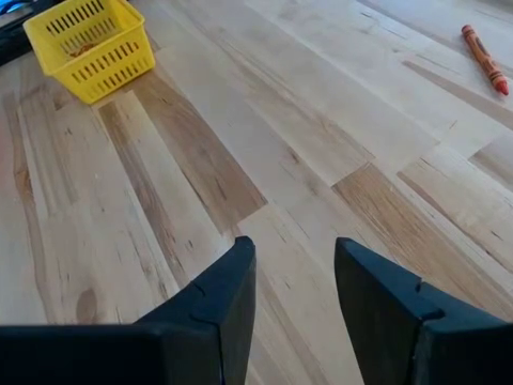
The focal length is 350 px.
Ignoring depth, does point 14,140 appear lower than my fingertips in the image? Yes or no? no
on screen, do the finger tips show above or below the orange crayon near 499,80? below
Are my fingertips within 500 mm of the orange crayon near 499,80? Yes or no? yes
